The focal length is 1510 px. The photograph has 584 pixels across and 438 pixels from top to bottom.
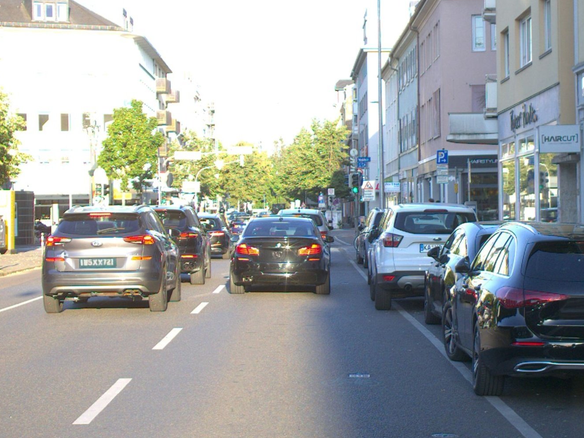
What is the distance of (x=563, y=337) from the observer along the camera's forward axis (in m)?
11.7

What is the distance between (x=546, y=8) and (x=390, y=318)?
20132 mm

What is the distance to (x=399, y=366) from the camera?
15.2m

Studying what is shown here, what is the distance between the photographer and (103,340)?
18289mm

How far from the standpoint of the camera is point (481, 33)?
214 feet

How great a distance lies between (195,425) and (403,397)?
7.71 ft

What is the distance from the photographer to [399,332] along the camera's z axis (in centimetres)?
1918

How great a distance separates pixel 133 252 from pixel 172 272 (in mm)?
705

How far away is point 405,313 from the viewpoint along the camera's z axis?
75.1 ft

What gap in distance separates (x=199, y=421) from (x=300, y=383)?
249cm

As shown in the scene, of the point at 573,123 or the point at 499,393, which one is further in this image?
the point at 573,123

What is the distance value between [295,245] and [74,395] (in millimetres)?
14622

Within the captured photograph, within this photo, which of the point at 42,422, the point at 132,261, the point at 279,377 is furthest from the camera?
the point at 132,261

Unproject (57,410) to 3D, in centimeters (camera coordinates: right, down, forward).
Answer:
(-186, 151, 1199)

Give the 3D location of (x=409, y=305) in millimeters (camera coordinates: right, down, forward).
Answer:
(1951, 1425, 25111)

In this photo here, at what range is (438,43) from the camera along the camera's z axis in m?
74.0

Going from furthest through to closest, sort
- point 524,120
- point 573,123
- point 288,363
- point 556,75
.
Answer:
point 524,120 → point 556,75 → point 573,123 → point 288,363

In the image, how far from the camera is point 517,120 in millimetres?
45396

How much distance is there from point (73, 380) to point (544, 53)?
30.7 m

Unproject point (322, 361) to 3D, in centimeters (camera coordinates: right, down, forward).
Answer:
(32, 146, 1567)

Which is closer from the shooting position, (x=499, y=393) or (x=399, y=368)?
(x=499, y=393)

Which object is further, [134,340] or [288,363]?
[134,340]

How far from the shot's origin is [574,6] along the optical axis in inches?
1408
